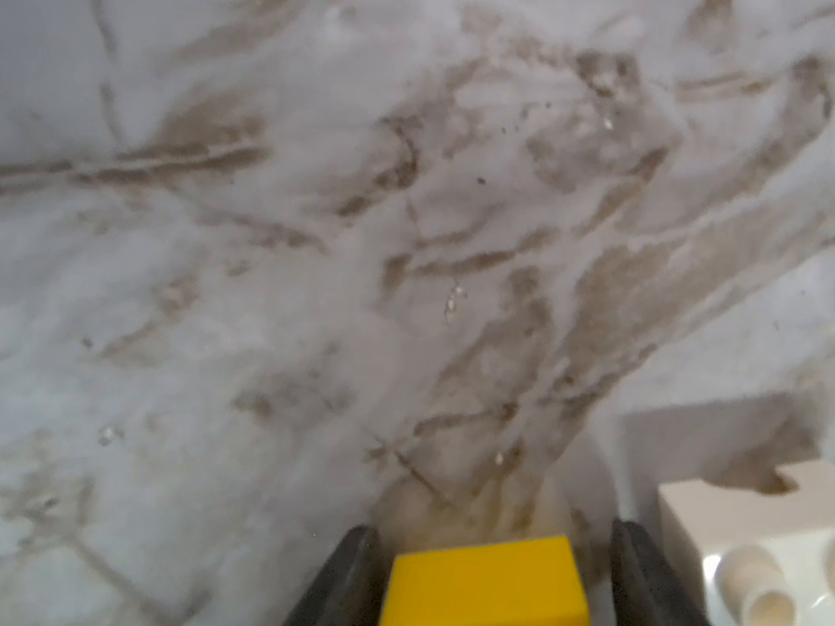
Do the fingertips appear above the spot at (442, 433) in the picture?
no
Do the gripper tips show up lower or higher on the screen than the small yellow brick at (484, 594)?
higher
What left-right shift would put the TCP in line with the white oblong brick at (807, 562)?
49 mm right
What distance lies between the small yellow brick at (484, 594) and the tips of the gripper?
around 11 mm
